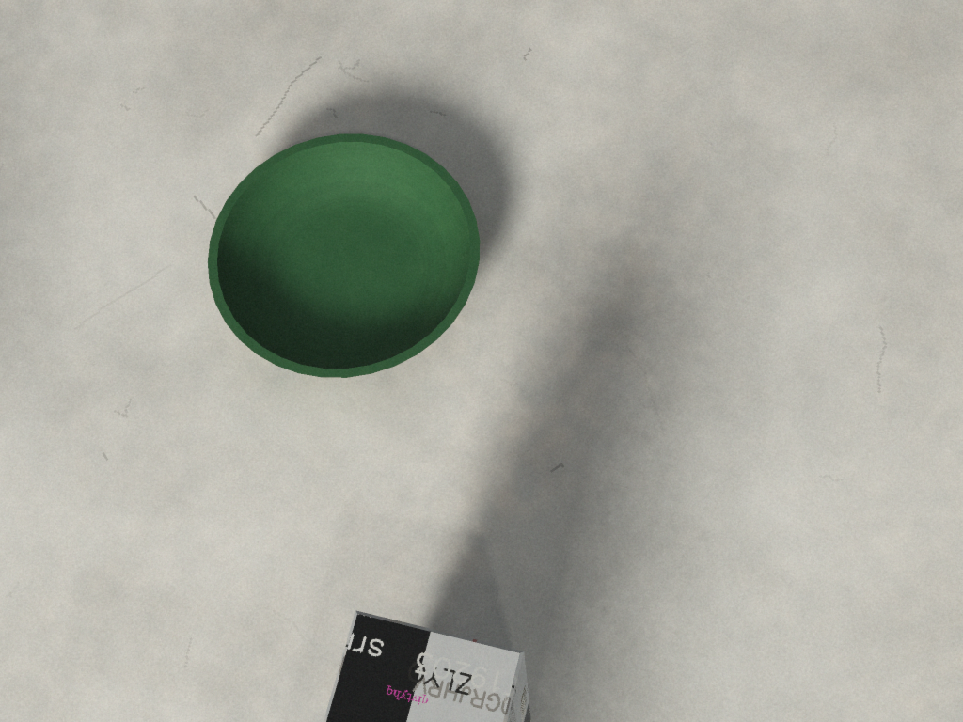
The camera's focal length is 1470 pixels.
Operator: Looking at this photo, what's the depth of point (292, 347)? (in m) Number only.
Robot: 0.459
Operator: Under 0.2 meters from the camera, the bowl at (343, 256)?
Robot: no
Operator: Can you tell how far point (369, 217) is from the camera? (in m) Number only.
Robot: 0.482
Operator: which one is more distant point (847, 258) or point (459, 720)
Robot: point (847, 258)
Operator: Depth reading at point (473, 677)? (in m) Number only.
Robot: 0.331
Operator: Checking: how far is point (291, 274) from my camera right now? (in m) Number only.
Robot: 0.476
